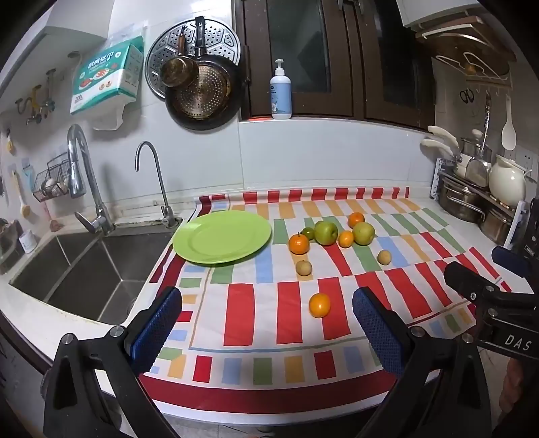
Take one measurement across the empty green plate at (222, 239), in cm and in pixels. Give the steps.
True span: about 22.1 cm
Edges: (172, 245), (271, 228)
Span in the image = sqrt((271 - 172)^2 + (245 - 228)^2) = 100 px
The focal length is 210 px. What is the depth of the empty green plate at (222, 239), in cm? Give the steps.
Depth = focal length * true span / span in the image = 210 * 22.1 / 100 = 46.4 cm
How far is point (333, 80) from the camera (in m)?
0.516
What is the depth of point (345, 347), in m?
0.220
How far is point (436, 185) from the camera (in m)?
0.585
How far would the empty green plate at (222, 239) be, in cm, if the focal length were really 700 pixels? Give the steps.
Depth = focal length * true span / span in the image = 700 * 22.1 / 100 = 154.7 cm
